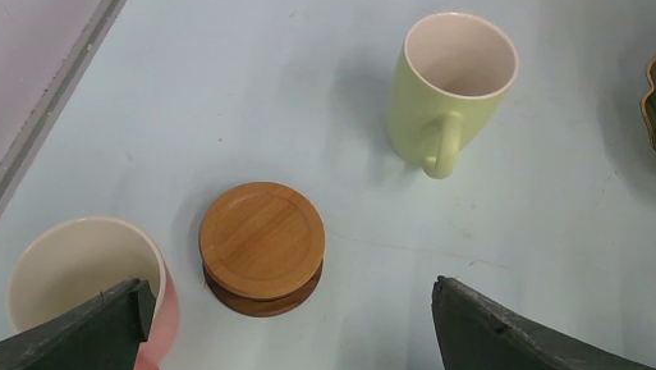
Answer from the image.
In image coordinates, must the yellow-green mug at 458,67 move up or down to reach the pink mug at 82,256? down
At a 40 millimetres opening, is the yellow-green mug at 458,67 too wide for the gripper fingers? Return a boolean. true
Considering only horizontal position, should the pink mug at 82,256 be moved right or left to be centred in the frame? right
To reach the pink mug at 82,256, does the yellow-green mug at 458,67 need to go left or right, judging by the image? left
